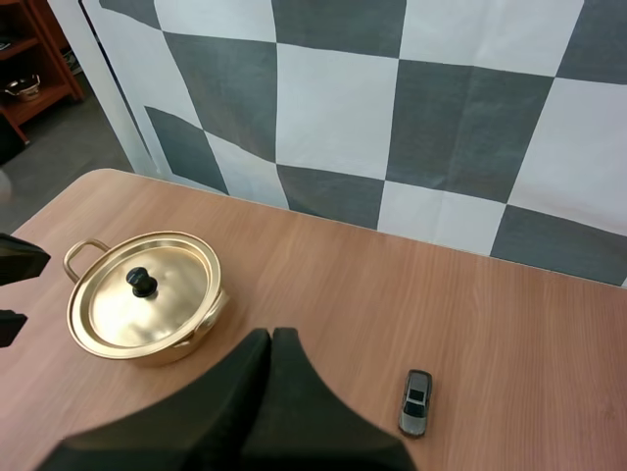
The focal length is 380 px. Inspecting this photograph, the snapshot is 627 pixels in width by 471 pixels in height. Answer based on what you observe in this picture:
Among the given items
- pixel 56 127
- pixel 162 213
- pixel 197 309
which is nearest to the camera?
pixel 197 309

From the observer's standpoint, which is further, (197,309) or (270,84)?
(270,84)

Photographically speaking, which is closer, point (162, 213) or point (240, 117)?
point (240, 117)

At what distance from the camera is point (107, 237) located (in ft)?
1.913

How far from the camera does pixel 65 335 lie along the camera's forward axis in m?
0.475

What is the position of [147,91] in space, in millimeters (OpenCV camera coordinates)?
(-282, -247, 630)

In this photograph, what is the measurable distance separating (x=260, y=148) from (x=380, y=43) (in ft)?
0.751

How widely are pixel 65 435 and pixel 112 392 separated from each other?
55 millimetres

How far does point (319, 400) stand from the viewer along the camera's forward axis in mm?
72

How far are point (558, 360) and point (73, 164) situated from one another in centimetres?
222.4

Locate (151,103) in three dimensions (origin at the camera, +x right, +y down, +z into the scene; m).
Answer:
(-0.283, -0.233, 0.648)

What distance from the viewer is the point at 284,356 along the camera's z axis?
9.7 cm

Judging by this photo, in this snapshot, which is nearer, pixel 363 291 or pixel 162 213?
pixel 363 291

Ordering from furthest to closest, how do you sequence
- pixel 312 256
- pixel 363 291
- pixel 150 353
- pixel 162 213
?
pixel 162 213
pixel 312 256
pixel 363 291
pixel 150 353

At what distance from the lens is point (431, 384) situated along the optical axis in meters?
0.393

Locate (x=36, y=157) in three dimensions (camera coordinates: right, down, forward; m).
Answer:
(-1.494, -0.438, 2.010)

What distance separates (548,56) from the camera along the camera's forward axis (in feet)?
1.173

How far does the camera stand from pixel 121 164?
1.923m

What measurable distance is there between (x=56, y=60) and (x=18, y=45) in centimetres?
17.6

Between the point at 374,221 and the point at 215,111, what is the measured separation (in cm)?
28.8

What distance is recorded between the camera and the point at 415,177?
498mm

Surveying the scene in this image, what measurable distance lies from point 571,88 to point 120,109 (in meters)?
0.696

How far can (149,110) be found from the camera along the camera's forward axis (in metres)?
0.668
